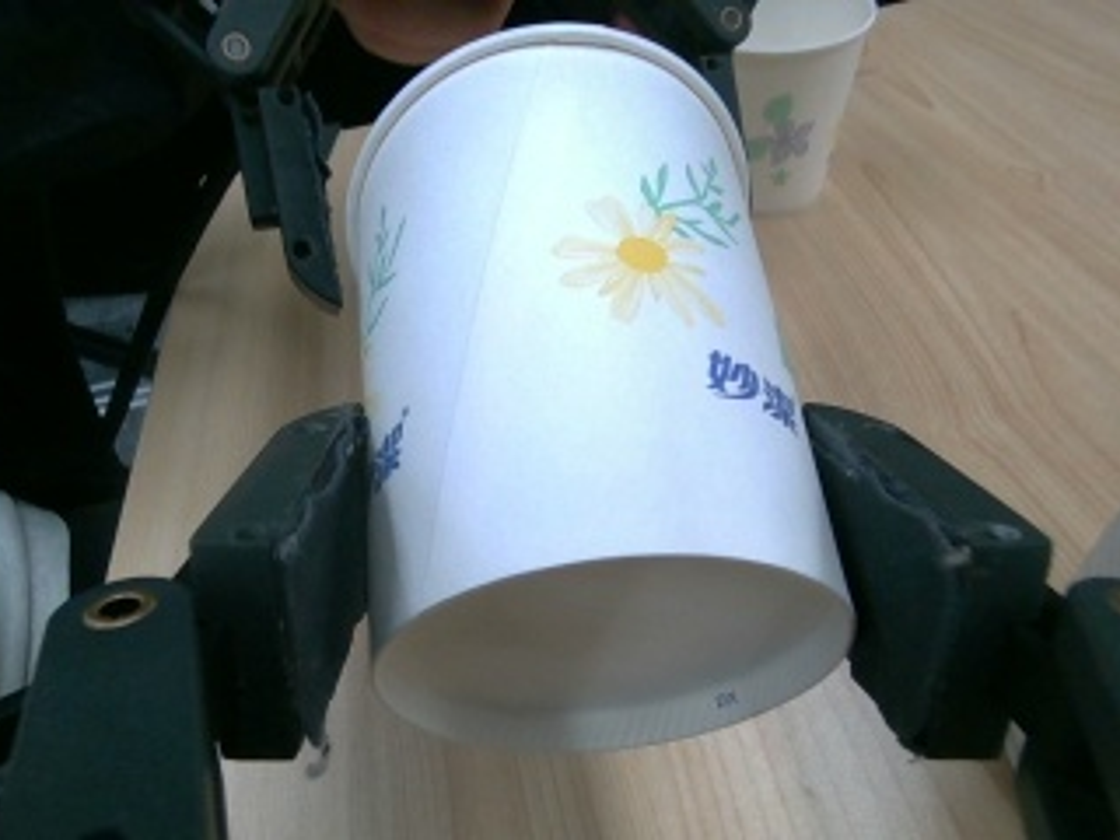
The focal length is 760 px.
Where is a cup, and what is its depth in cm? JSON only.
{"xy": [586, 351], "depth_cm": 7.6}
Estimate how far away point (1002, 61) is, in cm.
41.1
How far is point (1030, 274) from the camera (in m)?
0.300
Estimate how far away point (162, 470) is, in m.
0.304
